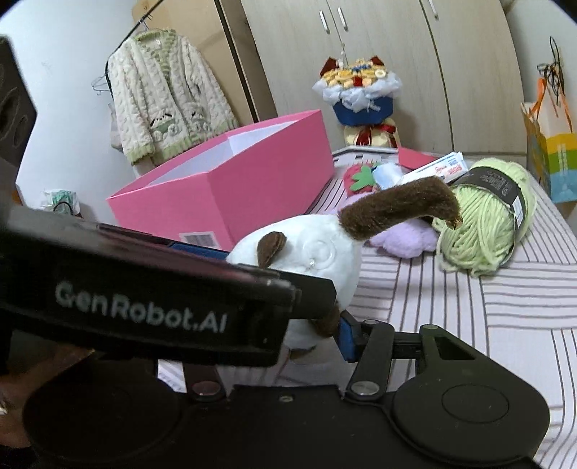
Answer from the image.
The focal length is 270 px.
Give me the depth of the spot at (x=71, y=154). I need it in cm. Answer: approximately 108.7 centimetres
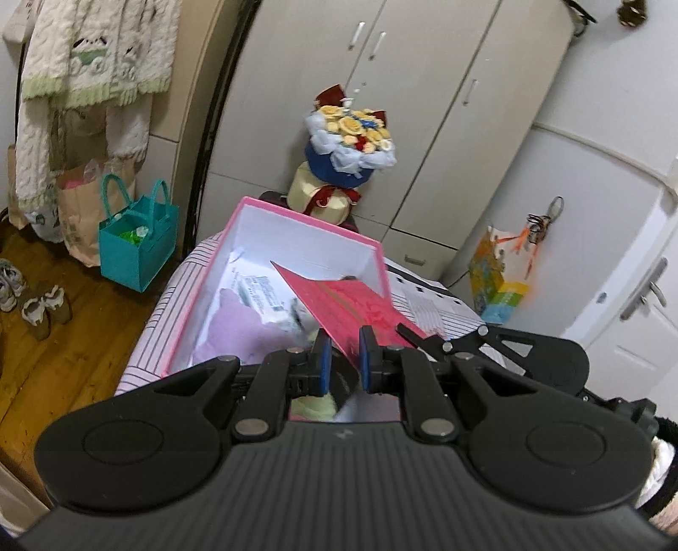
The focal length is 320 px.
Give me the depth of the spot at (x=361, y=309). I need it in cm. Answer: approximately 22.2 centimetres
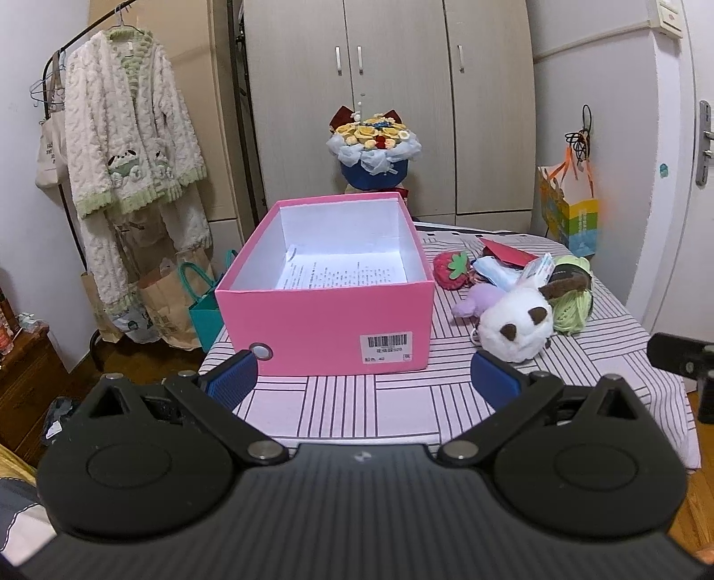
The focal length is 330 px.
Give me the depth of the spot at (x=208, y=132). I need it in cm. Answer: approximately 113.4 centimetres
